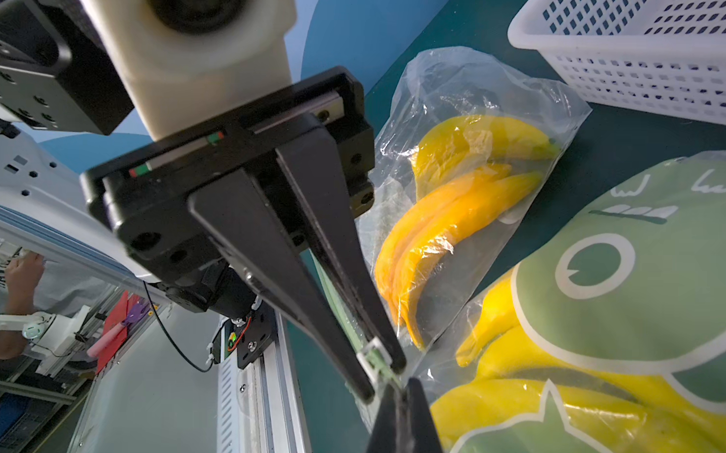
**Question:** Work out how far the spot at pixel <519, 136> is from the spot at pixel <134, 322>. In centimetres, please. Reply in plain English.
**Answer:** The distance from the spot at pixel <519, 136> to the spot at pixel <134, 322> is 102.2 centimetres.

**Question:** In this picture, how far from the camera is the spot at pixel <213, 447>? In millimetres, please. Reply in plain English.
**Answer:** The z-distance from the camera to the spot at pixel <213, 447> is 441 millimetres.

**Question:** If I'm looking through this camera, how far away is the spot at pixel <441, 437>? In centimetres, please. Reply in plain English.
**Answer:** Relative to the camera, the spot at pixel <441, 437> sits at a depth of 21.6 centimetres.

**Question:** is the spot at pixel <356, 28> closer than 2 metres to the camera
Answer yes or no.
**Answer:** yes

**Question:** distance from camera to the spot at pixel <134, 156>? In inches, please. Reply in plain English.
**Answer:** From where the picture was taken, the spot at pixel <134, 156> is about 4.3 inches away.

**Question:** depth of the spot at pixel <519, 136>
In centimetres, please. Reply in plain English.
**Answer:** Along the camera's viewing axis, the spot at pixel <519, 136> is 30.2 centimetres out.

